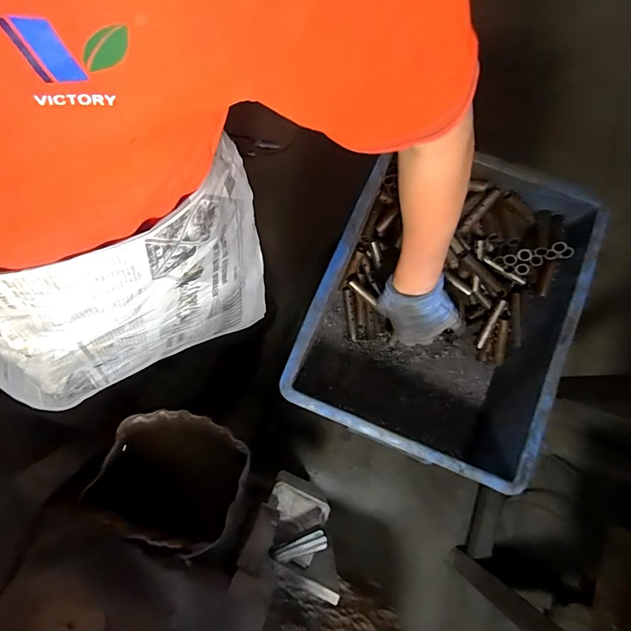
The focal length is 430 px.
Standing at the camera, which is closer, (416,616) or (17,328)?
(17,328)

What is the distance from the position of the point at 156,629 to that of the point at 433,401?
44.8 centimetres

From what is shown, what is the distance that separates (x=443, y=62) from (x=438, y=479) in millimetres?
1138

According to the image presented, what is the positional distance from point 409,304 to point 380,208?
172 millimetres

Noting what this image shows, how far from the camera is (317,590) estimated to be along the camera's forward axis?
542 mm

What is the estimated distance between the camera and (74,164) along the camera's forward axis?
215 millimetres

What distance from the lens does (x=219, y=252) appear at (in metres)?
0.422

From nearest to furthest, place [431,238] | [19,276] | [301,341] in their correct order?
[19,276] → [431,238] → [301,341]

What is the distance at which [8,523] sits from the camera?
0.500m

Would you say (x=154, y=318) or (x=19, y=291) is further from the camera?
(x=154, y=318)

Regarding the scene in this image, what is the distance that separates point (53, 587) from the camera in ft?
1.394

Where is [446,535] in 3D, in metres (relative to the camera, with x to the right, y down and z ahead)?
(0.342, 0.592, 1.216)

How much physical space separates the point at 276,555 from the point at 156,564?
0.465ft

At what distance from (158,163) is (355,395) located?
475 millimetres

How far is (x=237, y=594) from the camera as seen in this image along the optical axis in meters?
0.489

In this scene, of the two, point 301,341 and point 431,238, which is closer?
point 431,238

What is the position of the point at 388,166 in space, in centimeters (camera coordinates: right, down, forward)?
(9.5, -20.5, 59.0)

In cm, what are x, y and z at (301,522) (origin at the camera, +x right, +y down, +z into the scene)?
(-2.3, 27.2, 57.3)

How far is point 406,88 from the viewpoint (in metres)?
0.263

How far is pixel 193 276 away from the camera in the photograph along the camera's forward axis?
41.7 cm

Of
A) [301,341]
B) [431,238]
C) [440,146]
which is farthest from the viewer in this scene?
[301,341]

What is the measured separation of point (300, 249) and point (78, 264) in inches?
36.93

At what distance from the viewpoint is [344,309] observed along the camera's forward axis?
677 millimetres
